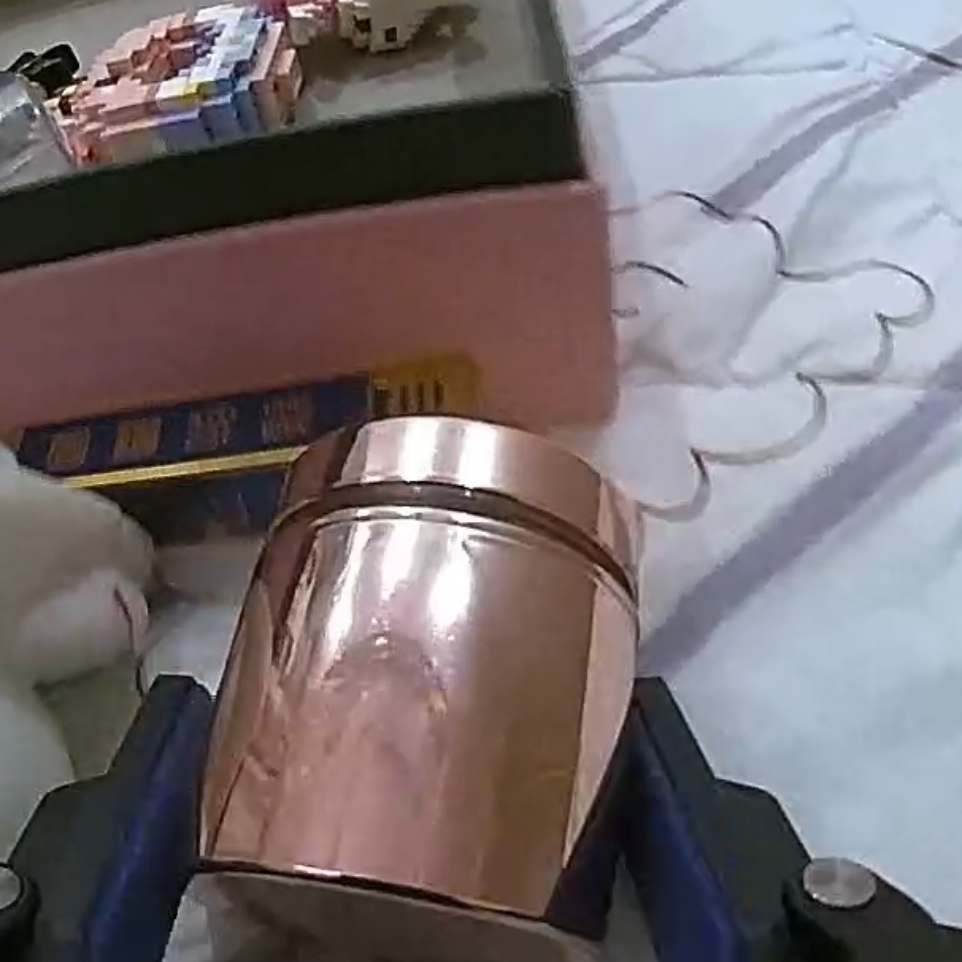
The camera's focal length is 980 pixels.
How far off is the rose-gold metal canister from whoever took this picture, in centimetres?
Maybe 9 centimetres.
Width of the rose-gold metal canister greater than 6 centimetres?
No.
